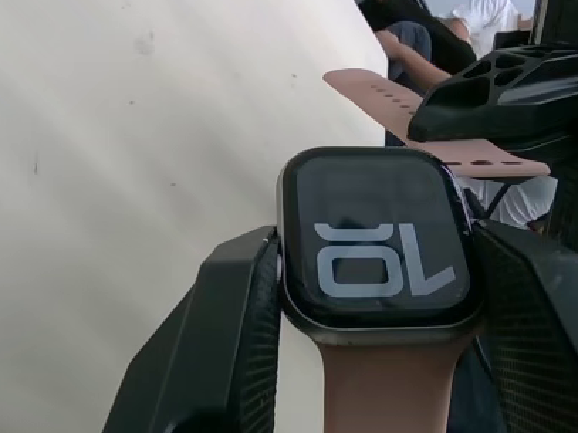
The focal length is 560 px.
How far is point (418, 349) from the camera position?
9.2cm

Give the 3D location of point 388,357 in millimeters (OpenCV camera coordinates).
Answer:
(17, 23, 93)

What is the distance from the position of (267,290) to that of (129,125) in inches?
5.30

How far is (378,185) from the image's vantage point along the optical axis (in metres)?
0.104

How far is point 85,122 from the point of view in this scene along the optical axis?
186 millimetres

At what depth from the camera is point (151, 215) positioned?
0.195m

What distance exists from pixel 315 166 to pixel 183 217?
0.110 meters

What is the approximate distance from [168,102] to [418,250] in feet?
0.510

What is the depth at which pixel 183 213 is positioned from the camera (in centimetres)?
20.9

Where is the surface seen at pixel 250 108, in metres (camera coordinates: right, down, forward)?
(-0.019, -0.053, 0.278)

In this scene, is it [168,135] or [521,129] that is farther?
[168,135]

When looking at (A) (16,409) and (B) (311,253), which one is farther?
(A) (16,409)

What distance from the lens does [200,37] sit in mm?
264

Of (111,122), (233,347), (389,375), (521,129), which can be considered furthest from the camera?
(111,122)

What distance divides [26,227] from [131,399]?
10.8 centimetres

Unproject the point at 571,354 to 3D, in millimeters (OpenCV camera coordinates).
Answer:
(31, 15, 60)

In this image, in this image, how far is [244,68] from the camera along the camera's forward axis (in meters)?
0.290

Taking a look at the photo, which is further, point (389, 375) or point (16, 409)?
point (16, 409)

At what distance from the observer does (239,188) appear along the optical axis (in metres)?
0.242

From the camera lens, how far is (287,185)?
0.344 feet

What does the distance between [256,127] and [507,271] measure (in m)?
0.207

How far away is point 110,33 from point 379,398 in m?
0.172

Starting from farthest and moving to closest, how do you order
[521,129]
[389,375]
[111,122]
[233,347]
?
1. [111,122]
2. [521,129]
3. [389,375]
4. [233,347]
